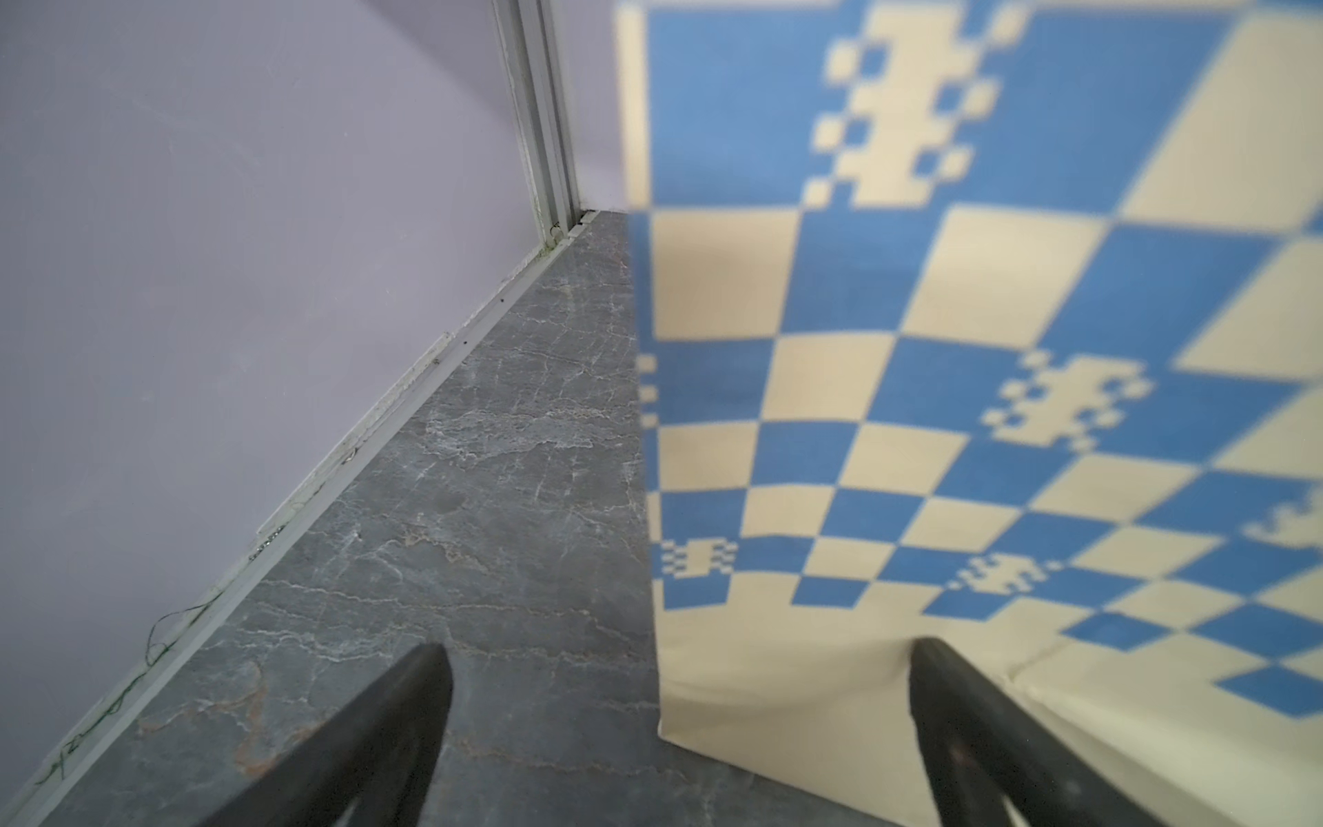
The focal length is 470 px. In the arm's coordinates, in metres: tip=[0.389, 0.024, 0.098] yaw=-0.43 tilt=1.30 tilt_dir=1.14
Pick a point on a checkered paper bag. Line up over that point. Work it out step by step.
Checkered paper bag: at (976, 225)
Going straight down, the gripper lands at: (670, 784)
Offset right in the image ≈ 0.029 m
Offset up in the image ≈ 0.004 m
Image right, in the arm's axes = (cos(yaw), sin(yaw)) = (cos(-0.43), sin(-0.43)) = (0.909, -0.417)
Image up, in the arm's axes = (-sin(yaw), cos(yaw)) = (0.417, 0.909)
Move = offset right × image right + offset up × image up = 0.029 × (0.909, -0.417) + 0.004 × (0.417, 0.909) = (0.028, -0.008) m
New position = tip + move = (0.389, 0.024) + (0.028, -0.008) = (0.417, 0.016) m
Distance to move = √(0.028² + (-0.008)²) = 0.029 m
Lined up before moving (within 0.02 m)? 0.029 ≥ 0.02, so no
